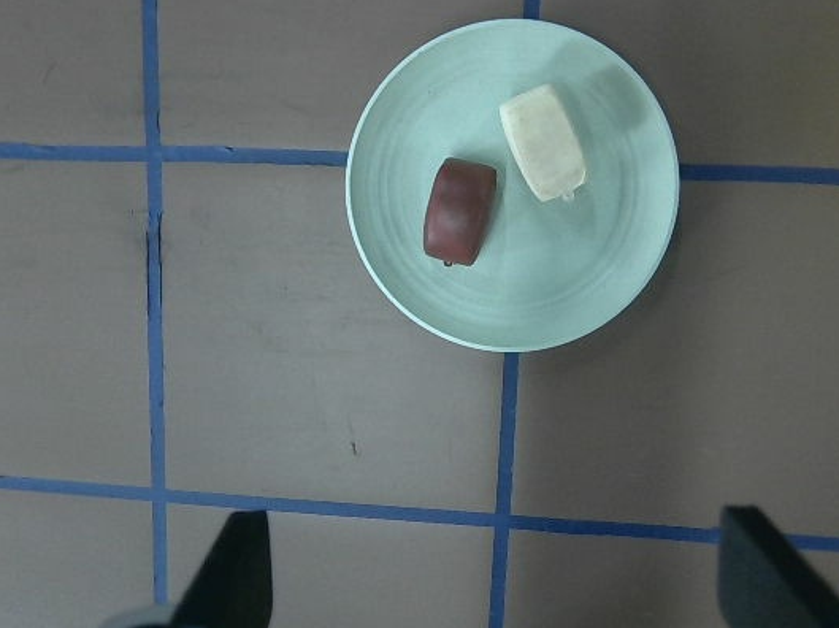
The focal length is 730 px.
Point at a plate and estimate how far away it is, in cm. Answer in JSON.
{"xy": [560, 267], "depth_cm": 46.7}
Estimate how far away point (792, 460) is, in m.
0.475
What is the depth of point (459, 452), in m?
0.495
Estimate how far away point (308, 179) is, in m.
0.478
